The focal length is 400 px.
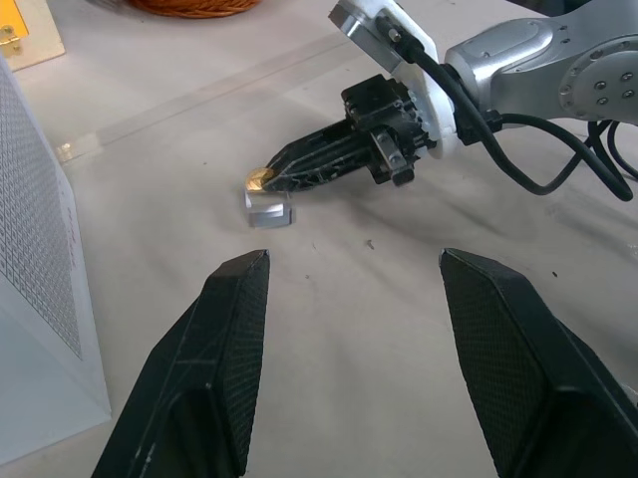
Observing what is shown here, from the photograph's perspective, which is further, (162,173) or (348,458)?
(162,173)

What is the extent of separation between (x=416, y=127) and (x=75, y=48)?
39.5cm

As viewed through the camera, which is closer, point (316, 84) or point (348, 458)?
point (348, 458)

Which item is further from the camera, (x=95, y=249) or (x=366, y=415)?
(x=95, y=249)

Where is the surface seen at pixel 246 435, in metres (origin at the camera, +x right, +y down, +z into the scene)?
(-0.013, 0.036, 0.072)

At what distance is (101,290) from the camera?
0.239m

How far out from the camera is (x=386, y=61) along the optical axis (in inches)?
8.93

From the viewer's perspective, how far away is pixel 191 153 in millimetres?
324

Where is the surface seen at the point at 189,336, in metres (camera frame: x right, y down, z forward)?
(-0.022, 0.016, 0.066)

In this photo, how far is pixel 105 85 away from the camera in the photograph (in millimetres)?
378

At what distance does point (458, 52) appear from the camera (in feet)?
0.753

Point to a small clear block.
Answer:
[269,212]

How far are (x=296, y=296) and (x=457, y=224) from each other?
137mm

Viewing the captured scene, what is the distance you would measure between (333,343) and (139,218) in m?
0.162

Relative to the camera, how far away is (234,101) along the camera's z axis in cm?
37.6

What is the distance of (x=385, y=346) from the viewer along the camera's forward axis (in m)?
0.227

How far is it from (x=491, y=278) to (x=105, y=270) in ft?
0.791

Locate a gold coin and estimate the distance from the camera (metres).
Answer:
(261, 177), 0.271 metres

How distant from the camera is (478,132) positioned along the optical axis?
0.730ft
